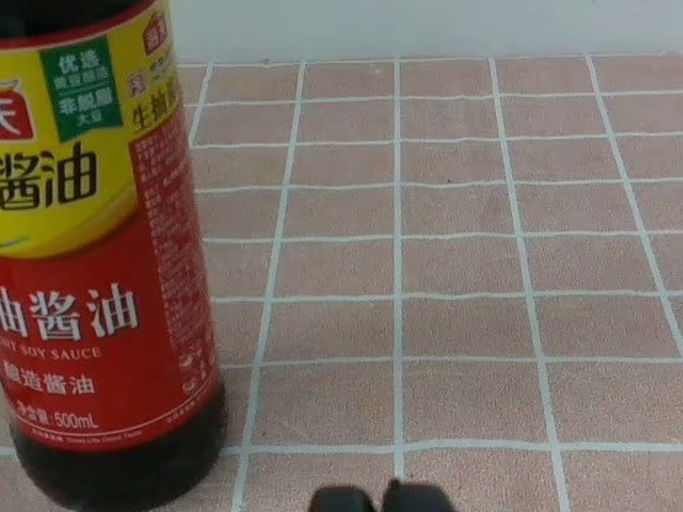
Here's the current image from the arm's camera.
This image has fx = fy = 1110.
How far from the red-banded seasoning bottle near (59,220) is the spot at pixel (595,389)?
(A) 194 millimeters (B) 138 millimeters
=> (A)
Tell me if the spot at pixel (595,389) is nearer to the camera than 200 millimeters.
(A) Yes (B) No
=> (B)
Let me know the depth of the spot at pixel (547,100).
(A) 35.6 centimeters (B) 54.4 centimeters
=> (B)
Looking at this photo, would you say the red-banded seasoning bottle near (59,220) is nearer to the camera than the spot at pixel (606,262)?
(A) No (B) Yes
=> (B)
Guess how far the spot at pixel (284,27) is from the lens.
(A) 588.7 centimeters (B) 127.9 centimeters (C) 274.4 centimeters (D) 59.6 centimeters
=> (D)
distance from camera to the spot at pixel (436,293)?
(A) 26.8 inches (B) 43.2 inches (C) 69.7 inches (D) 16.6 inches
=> (D)
